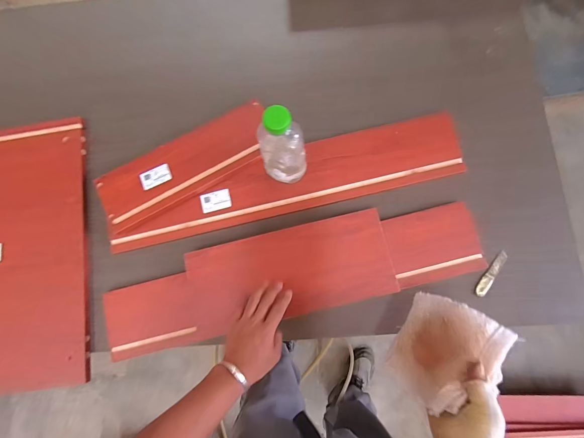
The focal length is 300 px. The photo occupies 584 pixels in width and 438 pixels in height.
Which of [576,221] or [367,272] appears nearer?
[367,272]

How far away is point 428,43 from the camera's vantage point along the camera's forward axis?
62.9cm

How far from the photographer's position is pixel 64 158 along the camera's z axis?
683mm

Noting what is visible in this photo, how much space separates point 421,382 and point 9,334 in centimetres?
85.9

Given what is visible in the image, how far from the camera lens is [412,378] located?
1.528ft

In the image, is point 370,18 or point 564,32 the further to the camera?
point 564,32

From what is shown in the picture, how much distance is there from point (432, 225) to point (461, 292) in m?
0.147

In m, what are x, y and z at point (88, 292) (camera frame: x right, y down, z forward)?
(-0.425, 0.152, 0.624)

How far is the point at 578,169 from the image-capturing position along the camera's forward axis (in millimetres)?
1217

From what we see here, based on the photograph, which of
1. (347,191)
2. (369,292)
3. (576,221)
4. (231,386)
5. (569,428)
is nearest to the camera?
(231,386)

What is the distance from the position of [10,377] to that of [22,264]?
264mm

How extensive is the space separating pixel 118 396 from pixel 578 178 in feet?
6.579

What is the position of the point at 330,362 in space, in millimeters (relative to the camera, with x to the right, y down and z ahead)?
(141, 528, 1098)

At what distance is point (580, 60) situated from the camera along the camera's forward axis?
122.0cm

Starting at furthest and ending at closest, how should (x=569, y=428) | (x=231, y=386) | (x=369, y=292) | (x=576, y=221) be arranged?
1. (x=576, y=221)
2. (x=569, y=428)
3. (x=369, y=292)
4. (x=231, y=386)

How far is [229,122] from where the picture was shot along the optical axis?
2.184ft

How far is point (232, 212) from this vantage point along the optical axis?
2.102 feet

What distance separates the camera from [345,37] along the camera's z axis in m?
0.693

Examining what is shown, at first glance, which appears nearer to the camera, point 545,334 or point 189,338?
point 189,338

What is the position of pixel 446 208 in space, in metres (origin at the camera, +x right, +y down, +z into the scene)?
(0.307, -0.020, 0.594)

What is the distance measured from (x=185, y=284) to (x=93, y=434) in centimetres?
103.5

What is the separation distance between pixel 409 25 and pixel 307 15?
23.0cm

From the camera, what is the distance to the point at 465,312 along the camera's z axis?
44.5 cm
